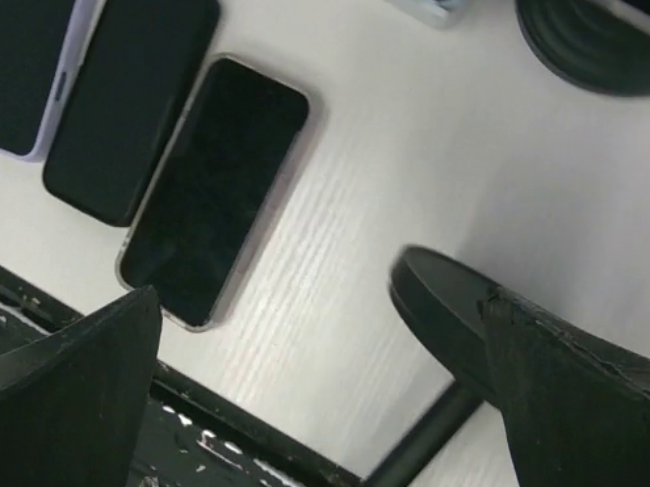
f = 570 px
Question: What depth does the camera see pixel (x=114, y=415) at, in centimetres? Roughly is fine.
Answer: 12 cm

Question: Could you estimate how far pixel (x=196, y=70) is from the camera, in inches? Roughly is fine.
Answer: 13 in

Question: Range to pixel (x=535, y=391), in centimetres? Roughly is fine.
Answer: 11 cm

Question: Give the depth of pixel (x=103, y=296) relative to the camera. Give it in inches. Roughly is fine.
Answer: 14 in

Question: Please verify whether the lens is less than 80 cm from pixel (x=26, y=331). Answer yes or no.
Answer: yes

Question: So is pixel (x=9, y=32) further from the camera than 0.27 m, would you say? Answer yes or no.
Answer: yes

